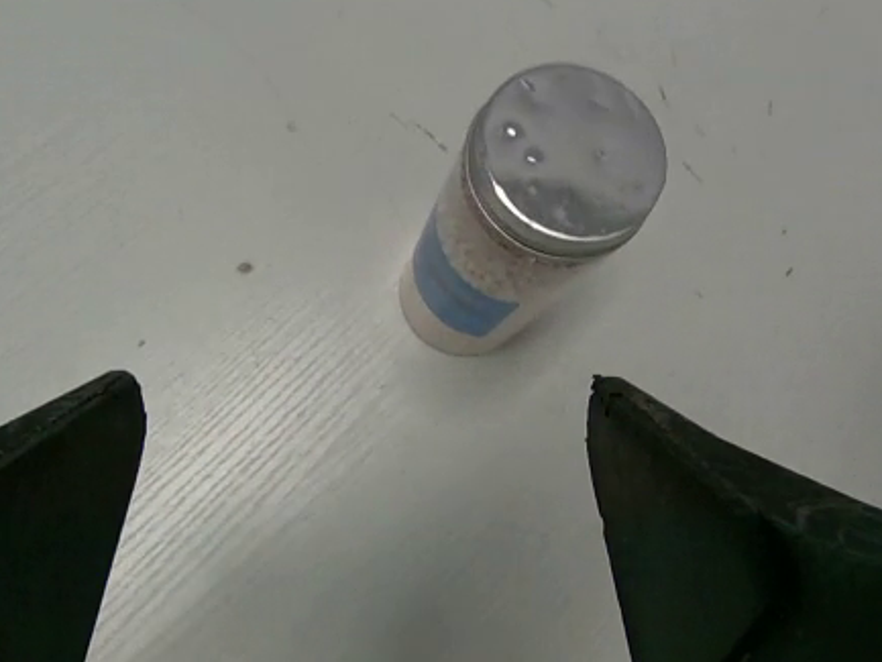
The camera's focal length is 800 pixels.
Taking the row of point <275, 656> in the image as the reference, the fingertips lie above it.
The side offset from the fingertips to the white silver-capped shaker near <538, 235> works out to 1.8 inches to the right.
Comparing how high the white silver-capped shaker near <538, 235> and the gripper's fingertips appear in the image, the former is higher.
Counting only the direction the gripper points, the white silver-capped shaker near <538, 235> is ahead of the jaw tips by 3.0 inches.
